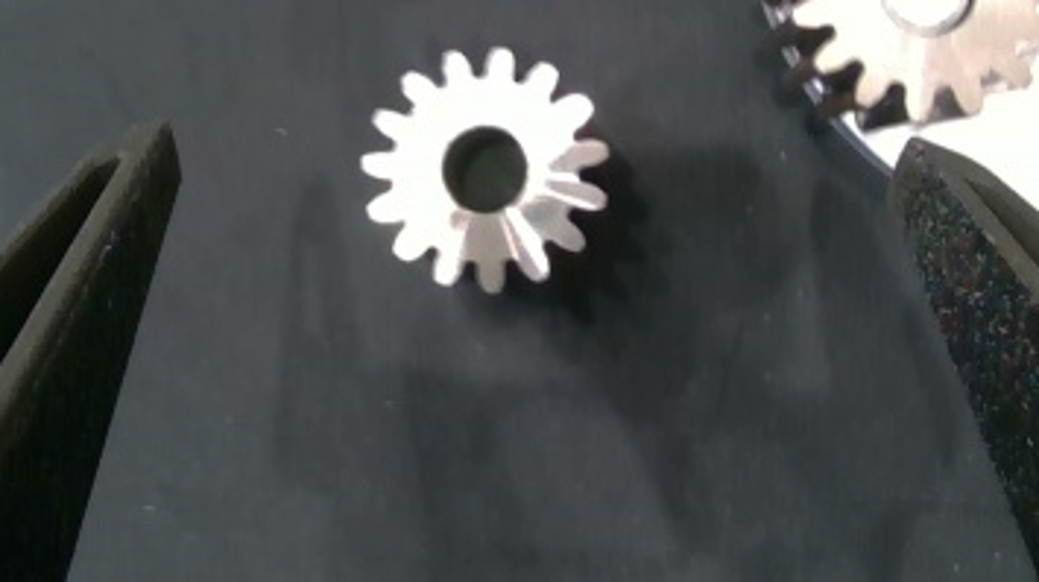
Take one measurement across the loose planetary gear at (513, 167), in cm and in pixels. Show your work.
Real size ~ 3.9 cm
Endpoints: (386, 181), (607, 157)
Size in the image = sqrt((607 - 386)**2 + (181 - 157)**2) = 222 px
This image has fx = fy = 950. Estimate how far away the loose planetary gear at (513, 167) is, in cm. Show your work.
Distance = focal length * real size / size in the image = 950 * 3.9 / 222 = 16.7 cm
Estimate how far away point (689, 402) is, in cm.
18.6
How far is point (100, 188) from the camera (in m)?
0.111
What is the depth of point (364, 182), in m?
0.193
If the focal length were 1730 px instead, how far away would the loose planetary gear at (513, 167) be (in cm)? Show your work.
Distance = focal length * real size / size in the image = 1730 * 3.9 / 222 = 30.4 cm
